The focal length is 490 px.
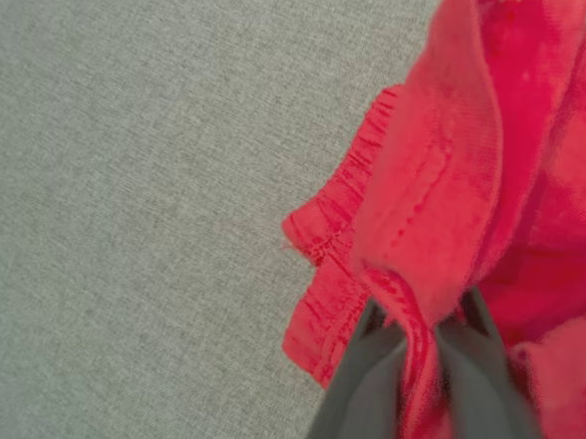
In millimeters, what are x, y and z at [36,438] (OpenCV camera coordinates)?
(-100, 88, 219)

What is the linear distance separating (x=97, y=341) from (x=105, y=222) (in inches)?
1.85

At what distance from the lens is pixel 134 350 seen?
0.669ft

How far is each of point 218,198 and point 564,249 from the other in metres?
0.126

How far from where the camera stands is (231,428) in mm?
180

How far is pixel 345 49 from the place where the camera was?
18.9 centimetres

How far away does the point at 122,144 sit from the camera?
0.220m

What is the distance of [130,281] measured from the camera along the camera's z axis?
0.685 feet

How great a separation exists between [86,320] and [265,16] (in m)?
0.140

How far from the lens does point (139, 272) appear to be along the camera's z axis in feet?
0.681

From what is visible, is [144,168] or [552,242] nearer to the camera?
[552,242]

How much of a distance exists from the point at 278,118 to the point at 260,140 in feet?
0.035

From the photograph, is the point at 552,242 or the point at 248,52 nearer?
the point at 552,242

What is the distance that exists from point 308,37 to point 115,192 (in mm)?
99

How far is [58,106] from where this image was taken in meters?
0.238

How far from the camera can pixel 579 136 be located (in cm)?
13.6

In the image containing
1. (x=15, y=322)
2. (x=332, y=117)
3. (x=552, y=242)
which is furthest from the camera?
(x=15, y=322)

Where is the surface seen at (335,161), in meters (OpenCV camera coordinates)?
(0.016, -0.021, 0.181)

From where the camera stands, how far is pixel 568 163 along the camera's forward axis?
0.446 ft

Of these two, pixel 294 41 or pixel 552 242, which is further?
pixel 294 41

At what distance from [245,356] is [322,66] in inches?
4.39

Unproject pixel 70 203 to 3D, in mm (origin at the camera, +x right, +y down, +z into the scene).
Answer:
(-89, -6, 226)

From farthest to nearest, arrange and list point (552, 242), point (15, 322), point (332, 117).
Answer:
point (15, 322) > point (332, 117) > point (552, 242)
